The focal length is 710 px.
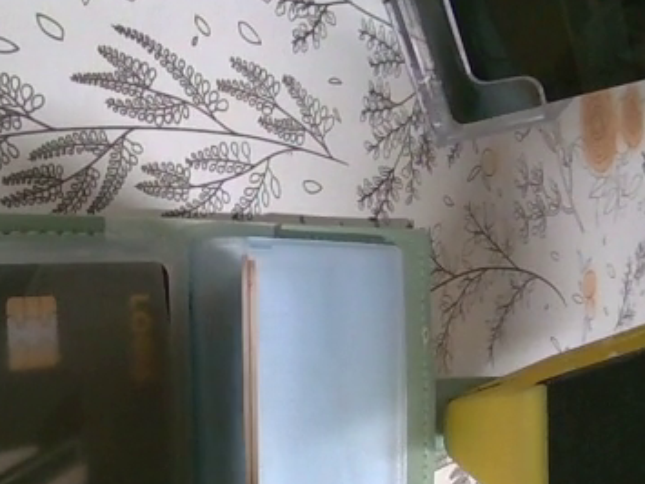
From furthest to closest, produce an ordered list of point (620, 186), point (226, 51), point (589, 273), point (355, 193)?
1. point (620, 186)
2. point (589, 273)
3. point (355, 193)
4. point (226, 51)

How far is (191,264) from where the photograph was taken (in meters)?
0.132

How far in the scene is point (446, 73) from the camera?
204 millimetres

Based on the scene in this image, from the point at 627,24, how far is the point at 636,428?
0.095 metres

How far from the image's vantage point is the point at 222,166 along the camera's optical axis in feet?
0.482

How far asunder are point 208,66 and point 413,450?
0.112m

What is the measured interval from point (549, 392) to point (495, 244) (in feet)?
0.266

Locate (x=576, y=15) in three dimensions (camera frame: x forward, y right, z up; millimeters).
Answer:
(184, 61, 54)

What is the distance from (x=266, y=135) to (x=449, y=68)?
0.224ft

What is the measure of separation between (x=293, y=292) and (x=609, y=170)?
0.705 feet

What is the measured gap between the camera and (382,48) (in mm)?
192

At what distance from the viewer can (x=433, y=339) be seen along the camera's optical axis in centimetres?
20.8

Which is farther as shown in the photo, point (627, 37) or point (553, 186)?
point (553, 186)

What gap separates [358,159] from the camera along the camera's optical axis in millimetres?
183

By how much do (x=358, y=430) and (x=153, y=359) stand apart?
0.066 metres

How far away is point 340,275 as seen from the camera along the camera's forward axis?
6.37 inches

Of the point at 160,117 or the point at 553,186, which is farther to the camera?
the point at 553,186

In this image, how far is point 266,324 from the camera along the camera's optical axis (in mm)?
143

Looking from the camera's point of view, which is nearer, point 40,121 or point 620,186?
point 40,121

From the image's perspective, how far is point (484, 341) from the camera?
23.1 cm

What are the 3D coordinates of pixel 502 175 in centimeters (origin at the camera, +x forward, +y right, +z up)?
(24.2, 5.8, 2.1)

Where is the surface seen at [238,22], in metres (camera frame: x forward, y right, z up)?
(0.152, -0.018, 0.046)

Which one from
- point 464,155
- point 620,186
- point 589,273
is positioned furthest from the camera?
point 620,186
